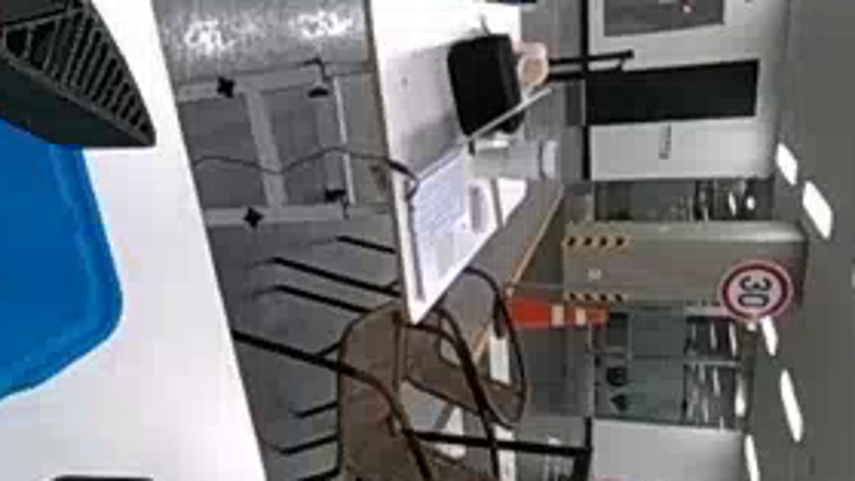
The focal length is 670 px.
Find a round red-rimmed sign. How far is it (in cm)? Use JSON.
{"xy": [752, 286], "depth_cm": 460.8}
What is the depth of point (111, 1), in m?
0.481
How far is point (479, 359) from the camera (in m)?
4.798
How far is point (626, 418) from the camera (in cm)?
1087.3
